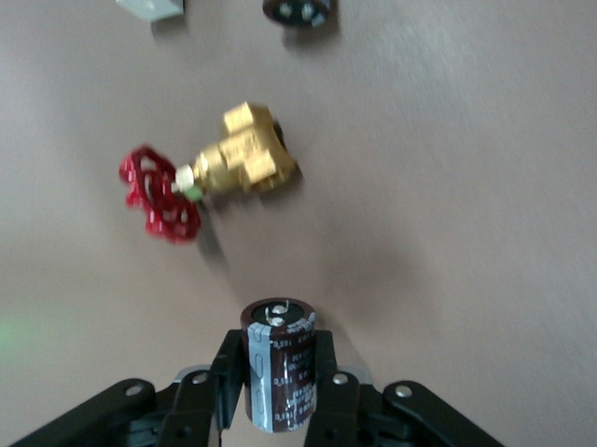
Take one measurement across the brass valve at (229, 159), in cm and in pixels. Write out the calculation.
Physical size ≈ 5.8 cm
Edges: (172, 188), (279, 135)
Apparent size = √((279 - 172)² + (188 - 135)²) = 119 px
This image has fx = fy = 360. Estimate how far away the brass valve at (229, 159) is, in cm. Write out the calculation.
Depth = focal length · physical size / apparent size = 360 · 5.8 / 119 = 17.5 cm
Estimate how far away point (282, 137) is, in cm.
18.2
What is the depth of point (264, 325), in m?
0.132
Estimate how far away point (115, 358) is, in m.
0.240
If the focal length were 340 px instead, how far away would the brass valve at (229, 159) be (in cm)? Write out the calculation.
Depth = focal length · physical size / apparent size = 340 · 5.8 / 119 = 16.6 cm
